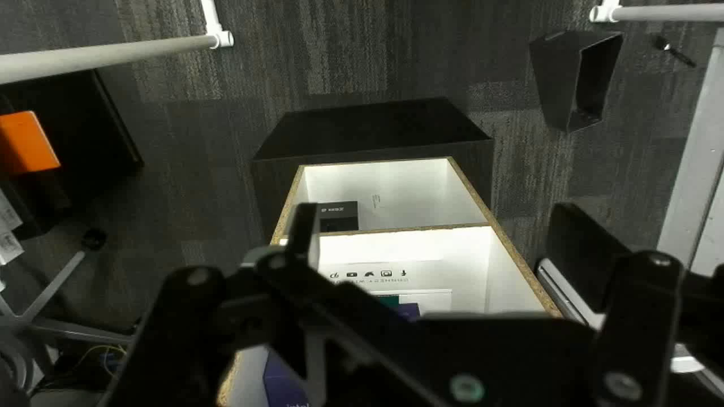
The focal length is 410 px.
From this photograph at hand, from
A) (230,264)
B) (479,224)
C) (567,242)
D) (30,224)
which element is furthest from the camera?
(230,264)

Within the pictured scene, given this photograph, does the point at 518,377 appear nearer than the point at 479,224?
Yes

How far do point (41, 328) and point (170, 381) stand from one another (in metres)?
1.461

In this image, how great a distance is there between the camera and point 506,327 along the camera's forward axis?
0.301 feet

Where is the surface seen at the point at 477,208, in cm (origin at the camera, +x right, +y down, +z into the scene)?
(14.5, 0.4, 53.1)

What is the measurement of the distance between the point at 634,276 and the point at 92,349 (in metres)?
1.711

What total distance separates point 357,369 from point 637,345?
52 millimetres

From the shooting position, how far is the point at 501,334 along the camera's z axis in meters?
0.089

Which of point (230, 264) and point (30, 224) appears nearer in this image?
point (30, 224)

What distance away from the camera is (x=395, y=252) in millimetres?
490

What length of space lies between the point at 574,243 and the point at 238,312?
4.36 inches

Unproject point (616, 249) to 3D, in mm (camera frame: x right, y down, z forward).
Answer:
(77, 13, 126)

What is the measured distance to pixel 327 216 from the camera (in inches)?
25.17

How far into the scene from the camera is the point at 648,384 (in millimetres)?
68

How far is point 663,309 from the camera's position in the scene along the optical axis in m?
0.088

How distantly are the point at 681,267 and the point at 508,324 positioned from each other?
0.061 metres

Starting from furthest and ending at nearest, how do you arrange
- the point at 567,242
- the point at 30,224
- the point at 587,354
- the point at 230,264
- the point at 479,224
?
the point at 230,264
the point at 30,224
the point at 479,224
the point at 567,242
the point at 587,354

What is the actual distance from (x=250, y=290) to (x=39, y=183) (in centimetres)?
96.1

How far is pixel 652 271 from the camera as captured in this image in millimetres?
110

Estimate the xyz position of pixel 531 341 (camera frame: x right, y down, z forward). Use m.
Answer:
(0.035, 0.029, 0.087)

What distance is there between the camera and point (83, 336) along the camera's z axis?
49.98 inches

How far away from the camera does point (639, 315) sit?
0.282 ft

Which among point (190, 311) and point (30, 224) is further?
point (30, 224)
